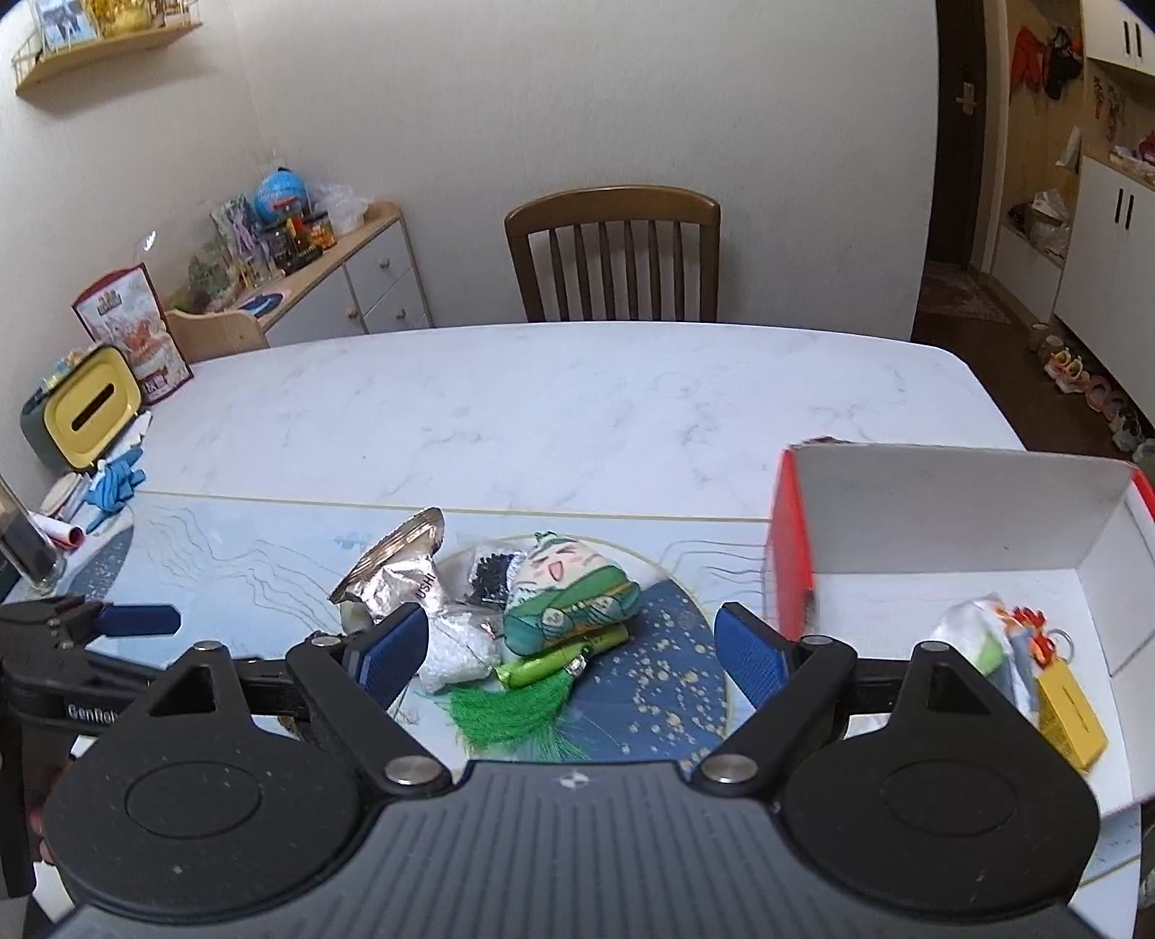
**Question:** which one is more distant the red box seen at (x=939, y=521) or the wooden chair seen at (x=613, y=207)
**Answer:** The wooden chair is farther.

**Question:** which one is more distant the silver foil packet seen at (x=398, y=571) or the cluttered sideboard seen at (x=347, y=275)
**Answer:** The cluttered sideboard is farther.

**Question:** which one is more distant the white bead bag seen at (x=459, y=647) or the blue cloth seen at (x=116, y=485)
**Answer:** The blue cloth is farther.

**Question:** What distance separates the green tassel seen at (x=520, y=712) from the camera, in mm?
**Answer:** 286 mm or so.

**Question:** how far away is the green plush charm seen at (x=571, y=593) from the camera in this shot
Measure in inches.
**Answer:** Looks like 11.5 in.

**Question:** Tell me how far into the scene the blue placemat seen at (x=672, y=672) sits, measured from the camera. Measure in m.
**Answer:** Roughly 0.299 m from the viewpoint.

